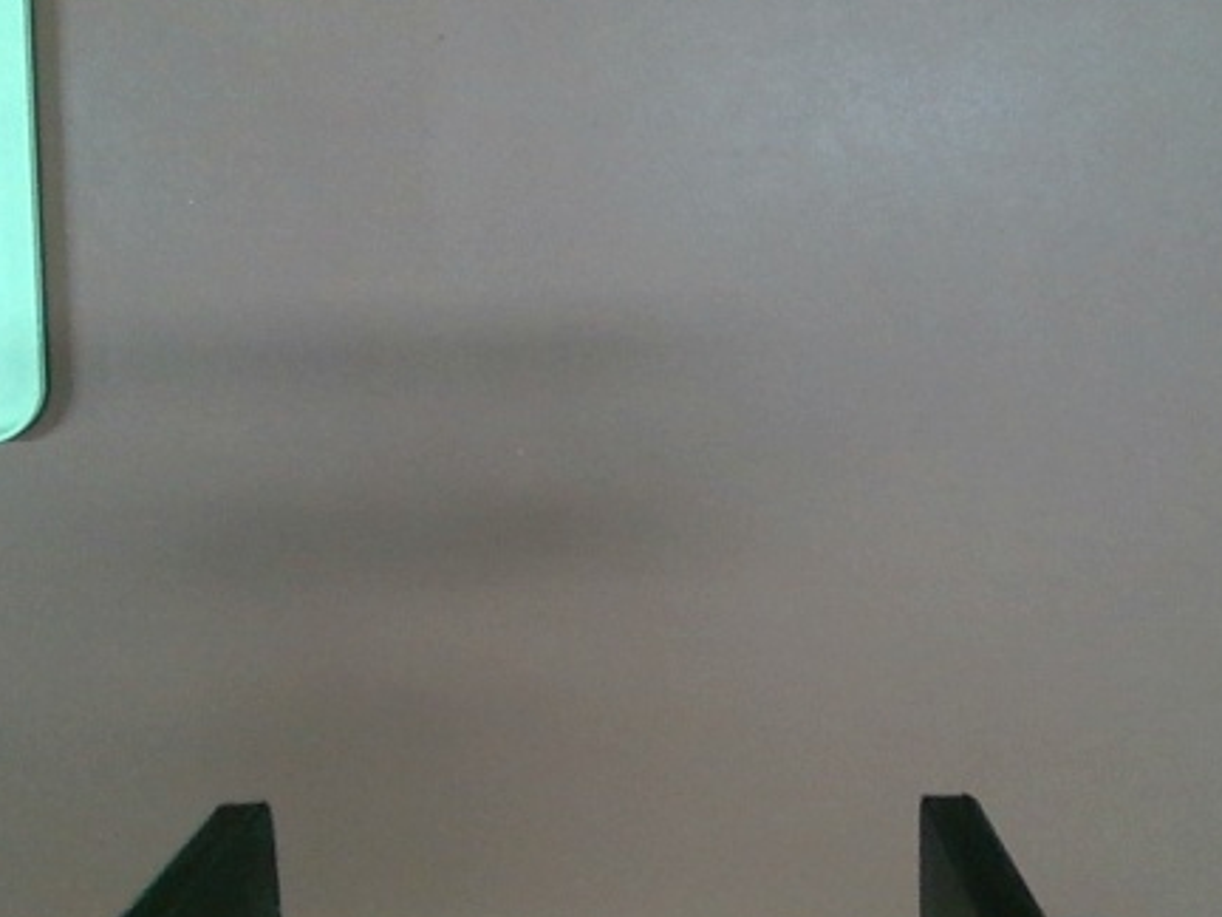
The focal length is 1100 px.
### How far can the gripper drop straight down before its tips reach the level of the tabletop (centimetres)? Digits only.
42.0

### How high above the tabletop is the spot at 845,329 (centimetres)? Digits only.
0.0

